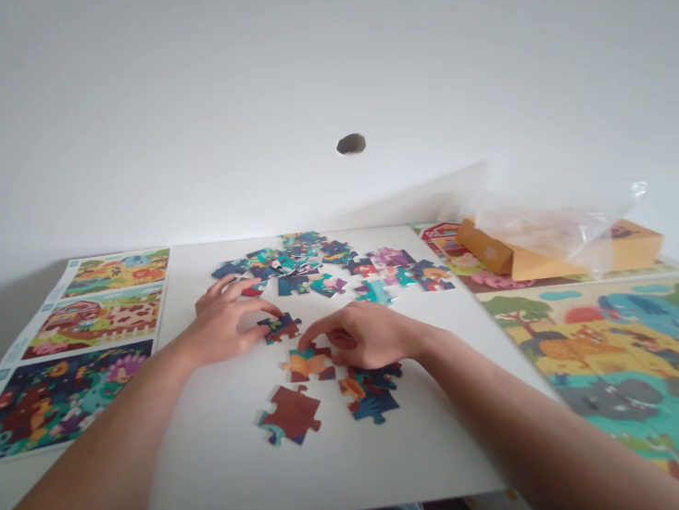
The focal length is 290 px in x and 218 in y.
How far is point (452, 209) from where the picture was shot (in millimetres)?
562

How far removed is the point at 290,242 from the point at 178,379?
1.048ft

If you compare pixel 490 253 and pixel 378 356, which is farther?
pixel 490 253

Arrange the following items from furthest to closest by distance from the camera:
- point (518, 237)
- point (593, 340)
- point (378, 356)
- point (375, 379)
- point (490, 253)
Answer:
point (490, 253)
point (518, 237)
point (593, 340)
point (375, 379)
point (378, 356)

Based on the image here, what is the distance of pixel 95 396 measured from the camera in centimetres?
28.6

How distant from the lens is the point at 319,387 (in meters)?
0.31

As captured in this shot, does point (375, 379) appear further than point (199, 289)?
No

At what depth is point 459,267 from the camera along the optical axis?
0.48m

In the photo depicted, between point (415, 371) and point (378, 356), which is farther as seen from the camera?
point (415, 371)

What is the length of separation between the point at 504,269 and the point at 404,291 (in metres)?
0.15

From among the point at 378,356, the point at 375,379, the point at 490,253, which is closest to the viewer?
the point at 378,356

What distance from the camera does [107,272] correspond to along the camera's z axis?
440 millimetres

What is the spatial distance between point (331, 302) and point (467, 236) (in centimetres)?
27.8

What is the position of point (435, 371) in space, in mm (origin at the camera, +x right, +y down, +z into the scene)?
(83, 135, 283)

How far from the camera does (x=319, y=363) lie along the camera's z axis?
33.3cm

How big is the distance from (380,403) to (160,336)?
0.891ft

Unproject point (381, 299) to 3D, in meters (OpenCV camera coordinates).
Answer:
(0.055, 0.079, 0.417)

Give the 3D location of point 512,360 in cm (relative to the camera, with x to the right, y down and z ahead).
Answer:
(18.1, 14.7, 34.9)

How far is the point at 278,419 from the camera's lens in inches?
11.13

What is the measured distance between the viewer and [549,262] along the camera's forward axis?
44.3 centimetres

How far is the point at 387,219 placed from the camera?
56.6 cm

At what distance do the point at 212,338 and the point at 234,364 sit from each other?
5.6 centimetres

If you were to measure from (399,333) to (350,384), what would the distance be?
0.09 metres
